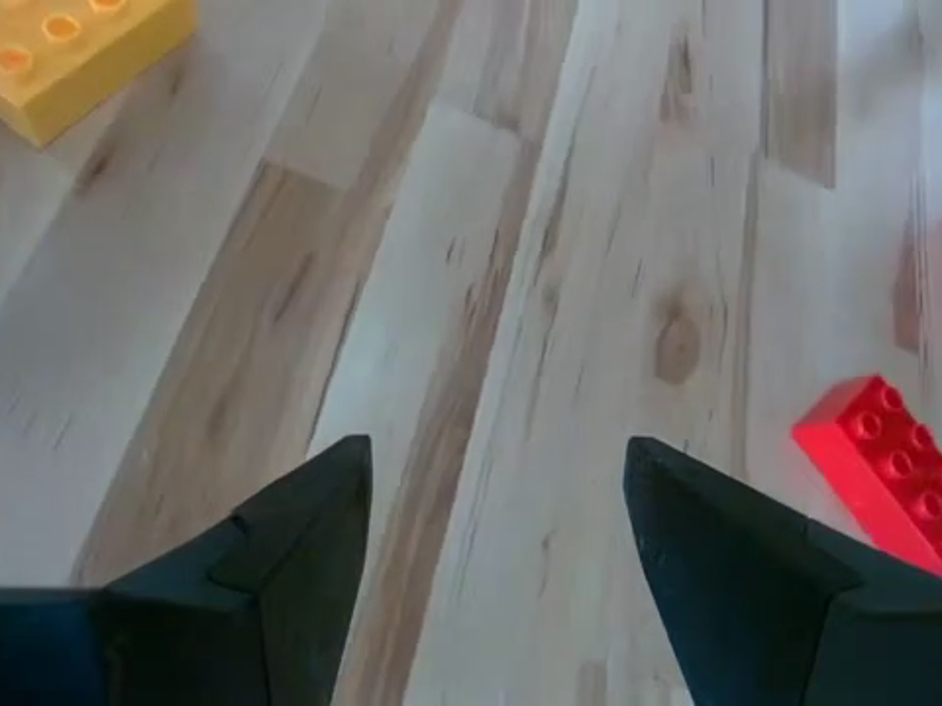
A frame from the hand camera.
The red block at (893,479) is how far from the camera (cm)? 20.6 cm
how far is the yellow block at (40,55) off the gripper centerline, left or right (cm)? 12.0 cm left
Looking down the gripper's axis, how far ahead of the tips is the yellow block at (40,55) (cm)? 8.8 cm
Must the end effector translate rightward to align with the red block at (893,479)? yes
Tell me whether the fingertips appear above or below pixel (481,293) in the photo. below
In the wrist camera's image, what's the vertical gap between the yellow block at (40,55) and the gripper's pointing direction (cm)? 7.4 cm up
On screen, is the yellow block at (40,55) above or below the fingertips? above
